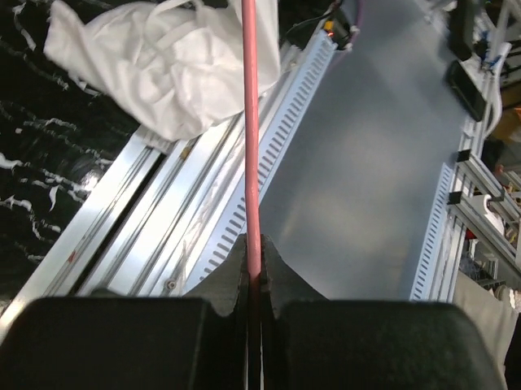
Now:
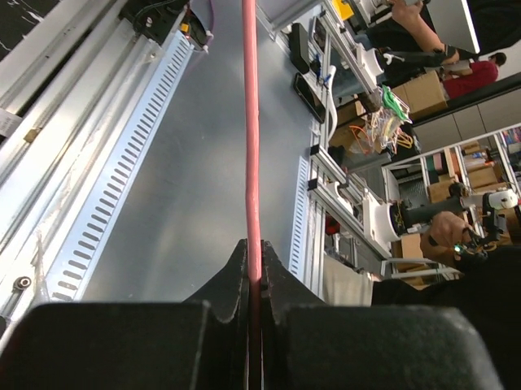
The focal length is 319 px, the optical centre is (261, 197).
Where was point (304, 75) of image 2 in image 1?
[463, 63]
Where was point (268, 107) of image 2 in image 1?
[412, 107]
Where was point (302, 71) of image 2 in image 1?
[462, 58]
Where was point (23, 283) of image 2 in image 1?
[170, 285]
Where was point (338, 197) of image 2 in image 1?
[486, 213]
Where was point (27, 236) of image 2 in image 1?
[176, 243]
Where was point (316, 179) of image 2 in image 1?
[460, 193]
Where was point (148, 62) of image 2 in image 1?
[288, 70]
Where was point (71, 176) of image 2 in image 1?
[212, 191]
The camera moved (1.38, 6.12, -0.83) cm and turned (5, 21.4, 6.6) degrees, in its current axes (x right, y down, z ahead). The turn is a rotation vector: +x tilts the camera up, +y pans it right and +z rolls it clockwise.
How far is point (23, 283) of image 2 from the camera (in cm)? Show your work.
Match in image 1: (170, 285)
Lens distortion: small
With the camera's turn undone = (170, 285) rotated by (-5, -21.4, -6.6) degrees = (28, 358)
Shift in y = 358 - 283 = 75 px
Pixels from centre = 358 - 197 = 161 px
Depth = (focal length · move down - pixels from centre · move ahead) / shift = (319 · 6.12 - 161 · (-0.83)) / 75 = (1952.28 - (-133.63)) / 75 = 2085.91 / 75 = 27.8 cm
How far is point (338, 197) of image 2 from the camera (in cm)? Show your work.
Match in image 1: (486, 213)
Lens distortion: small
With the camera's turn undone = (486, 213) rotated by (-5, -21.4, -6.6) degrees = (342, 221)
Shift in y = 221 - 197 = 24 px
Pixels from centre = 221 - 197 = 24 px
Depth = (focal length · move down - pixels from centre · move ahead) / shift = (319 · 6.12 - 24 · (-0.83)) / 24 = (1952.28 - (-19.92)) / 24 = 1972.2 / 24 = 82.2 cm
